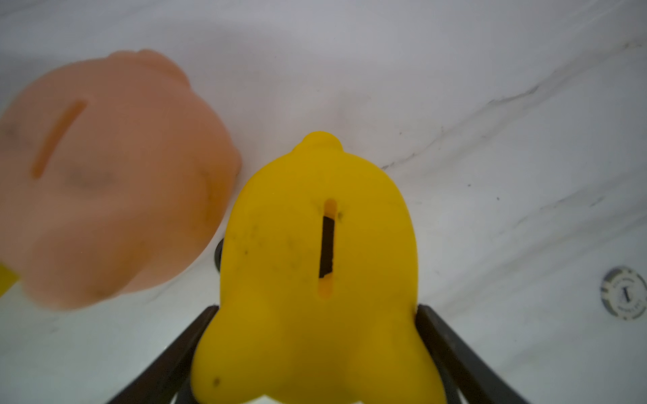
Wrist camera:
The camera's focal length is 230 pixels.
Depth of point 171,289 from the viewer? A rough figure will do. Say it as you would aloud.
Eighteen centimetres.
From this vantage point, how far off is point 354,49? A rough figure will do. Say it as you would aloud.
Twenty centimetres.
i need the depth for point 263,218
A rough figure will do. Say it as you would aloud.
Eight centimetres.
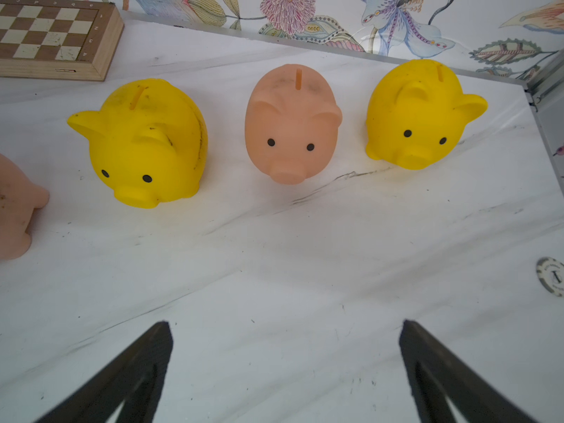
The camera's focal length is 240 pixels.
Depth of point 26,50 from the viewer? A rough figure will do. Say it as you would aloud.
Thirty-one centimetres.
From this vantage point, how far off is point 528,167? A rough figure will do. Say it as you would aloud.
Thirty-three centimetres.
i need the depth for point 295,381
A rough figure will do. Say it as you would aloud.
Twenty-two centimetres.
